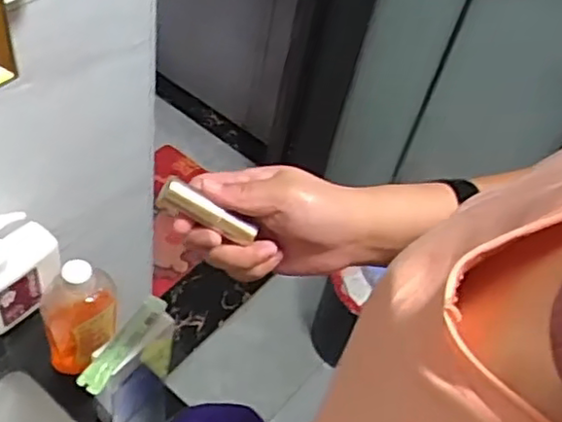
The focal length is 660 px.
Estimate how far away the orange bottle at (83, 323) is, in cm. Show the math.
Edges: (77, 258), (77, 375)
Physical size ≈ 13.2 cm
Size in the image = 375 - 258 = 117 px
Distance = focal length × physical size / size in the image = 660 × 13.2 / 117 = 74.5 cm
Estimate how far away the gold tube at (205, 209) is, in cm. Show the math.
Edges: (160, 189), (257, 234)
Physical size ≈ 7.7 cm
Size in the image = √((257 - 160)² + (234 - 189)²) = 107 px
Distance = focal length × physical size / size in the image = 660 × 7.7 / 107 = 47.5 cm
